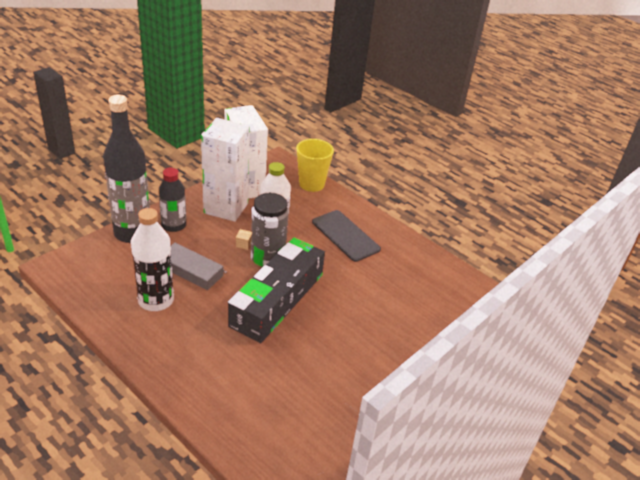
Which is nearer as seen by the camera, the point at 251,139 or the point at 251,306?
the point at 251,306

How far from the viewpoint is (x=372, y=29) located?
392.2cm

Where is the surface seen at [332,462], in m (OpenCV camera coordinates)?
(0.019, 0.335, 1.052)

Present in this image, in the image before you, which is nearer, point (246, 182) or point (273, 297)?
point (273, 297)

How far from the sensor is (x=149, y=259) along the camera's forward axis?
117.9 centimetres

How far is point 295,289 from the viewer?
1.265 meters

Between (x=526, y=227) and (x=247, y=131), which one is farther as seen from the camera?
(x=526, y=227)

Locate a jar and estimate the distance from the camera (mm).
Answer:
[268,227], 1299 mm

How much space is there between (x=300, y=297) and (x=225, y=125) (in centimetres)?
38.1

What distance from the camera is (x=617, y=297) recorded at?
276.8 centimetres

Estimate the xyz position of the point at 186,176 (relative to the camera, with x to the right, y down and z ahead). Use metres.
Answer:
(-0.603, -0.287, 3.150)

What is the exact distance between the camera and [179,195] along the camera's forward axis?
1380mm

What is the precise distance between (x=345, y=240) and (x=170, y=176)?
1.232 ft

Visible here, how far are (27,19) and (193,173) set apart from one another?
193.8cm

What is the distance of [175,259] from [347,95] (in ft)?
8.401

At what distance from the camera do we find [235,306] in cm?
119.9

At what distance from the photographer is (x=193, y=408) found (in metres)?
1.105

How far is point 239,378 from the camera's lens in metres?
1.158
